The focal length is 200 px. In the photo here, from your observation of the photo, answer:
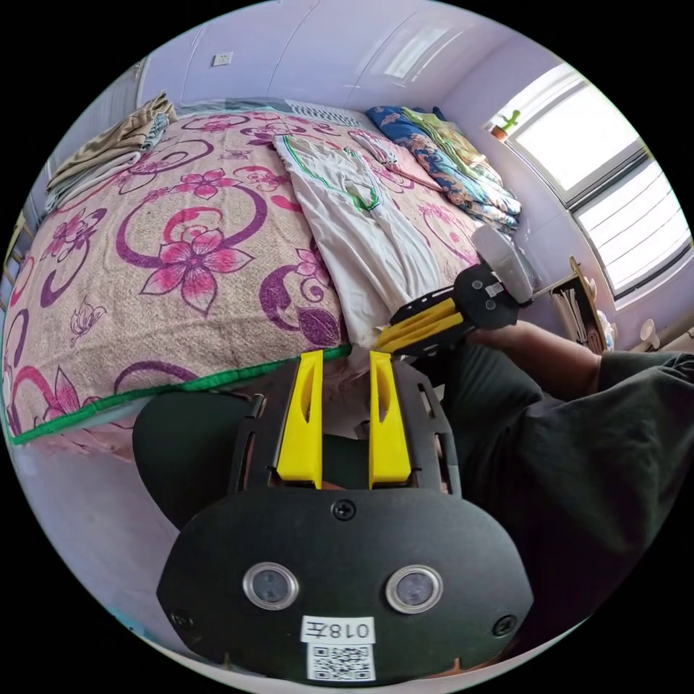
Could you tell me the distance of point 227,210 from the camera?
0.327 metres

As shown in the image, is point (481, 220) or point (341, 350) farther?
point (481, 220)

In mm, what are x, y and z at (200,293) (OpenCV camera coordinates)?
(-236, -94, 261)

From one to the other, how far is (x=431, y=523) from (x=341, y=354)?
14.90 inches

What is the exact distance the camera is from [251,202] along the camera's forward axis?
0.361 meters

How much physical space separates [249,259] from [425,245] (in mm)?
504

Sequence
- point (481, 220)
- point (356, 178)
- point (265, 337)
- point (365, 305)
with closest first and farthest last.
point (265, 337)
point (365, 305)
point (356, 178)
point (481, 220)

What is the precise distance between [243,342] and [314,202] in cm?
37.7

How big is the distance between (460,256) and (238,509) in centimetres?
88.4

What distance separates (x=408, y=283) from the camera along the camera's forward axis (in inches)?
18.85

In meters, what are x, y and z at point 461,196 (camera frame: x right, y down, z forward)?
(0.660, -0.933, 0.878)

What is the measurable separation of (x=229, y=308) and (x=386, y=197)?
2.104 ft

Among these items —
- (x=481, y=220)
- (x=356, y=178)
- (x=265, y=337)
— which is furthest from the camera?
(x=481, y=220)

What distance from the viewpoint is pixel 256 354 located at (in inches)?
12.55

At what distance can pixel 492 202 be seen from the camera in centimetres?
93.7

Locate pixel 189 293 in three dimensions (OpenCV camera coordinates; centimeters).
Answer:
(-25.2, -9.4, 25.2)

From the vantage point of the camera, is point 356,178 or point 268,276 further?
point 356,178

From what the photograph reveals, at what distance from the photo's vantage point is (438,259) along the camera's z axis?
1.893 ft

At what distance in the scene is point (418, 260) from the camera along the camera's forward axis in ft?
1.674

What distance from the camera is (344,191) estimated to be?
1.570 ft

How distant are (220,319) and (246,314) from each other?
44 mm

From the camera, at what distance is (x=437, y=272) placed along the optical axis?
551 mm

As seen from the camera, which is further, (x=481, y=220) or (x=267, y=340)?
(x=481, y=220)
